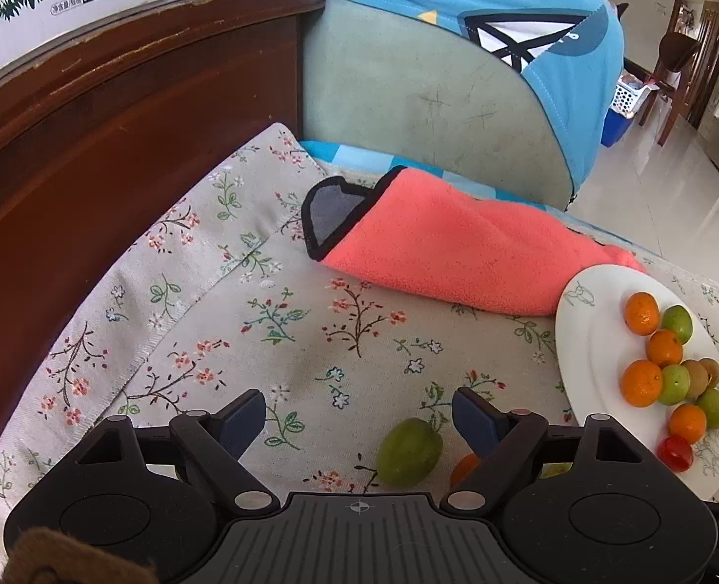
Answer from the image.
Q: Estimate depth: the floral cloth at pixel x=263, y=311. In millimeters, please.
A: Roughly 226 mm
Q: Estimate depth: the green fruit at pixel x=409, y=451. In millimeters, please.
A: Roughly 151 mm
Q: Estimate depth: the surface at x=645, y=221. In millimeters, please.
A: Roughly 946 mm
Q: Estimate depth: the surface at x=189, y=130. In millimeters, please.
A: Roughly 230 mm
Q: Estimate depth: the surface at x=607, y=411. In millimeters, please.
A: Roughly 180 mm
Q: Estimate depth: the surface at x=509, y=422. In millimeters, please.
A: Roughly 103 mm
